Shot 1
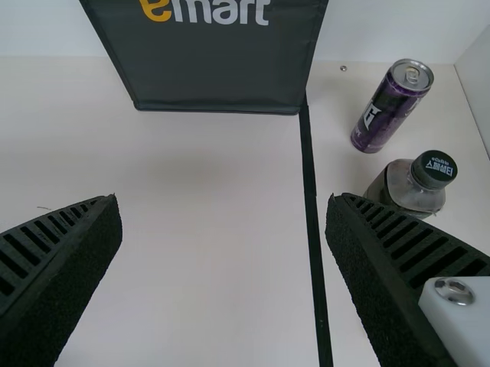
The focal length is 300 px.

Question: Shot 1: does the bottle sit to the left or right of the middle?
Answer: right

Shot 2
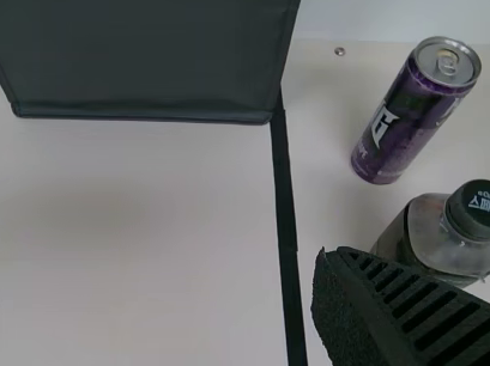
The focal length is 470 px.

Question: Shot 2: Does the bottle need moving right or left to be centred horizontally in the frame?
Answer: left

